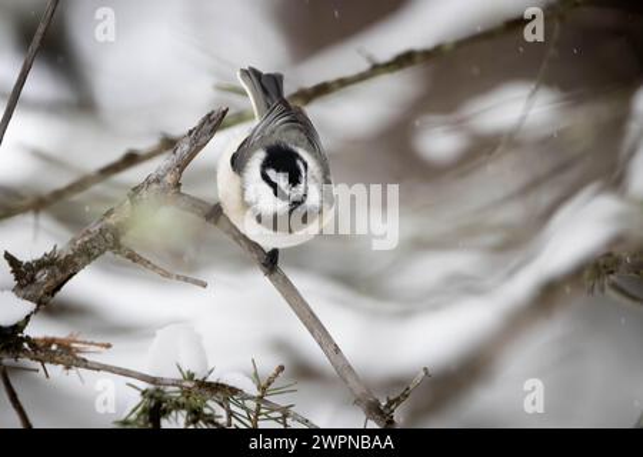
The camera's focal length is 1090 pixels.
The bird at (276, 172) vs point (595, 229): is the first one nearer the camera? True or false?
true
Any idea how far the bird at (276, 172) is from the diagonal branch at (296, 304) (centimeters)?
8.2
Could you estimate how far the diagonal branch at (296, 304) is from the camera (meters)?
0.530
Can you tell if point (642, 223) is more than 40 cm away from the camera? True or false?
true
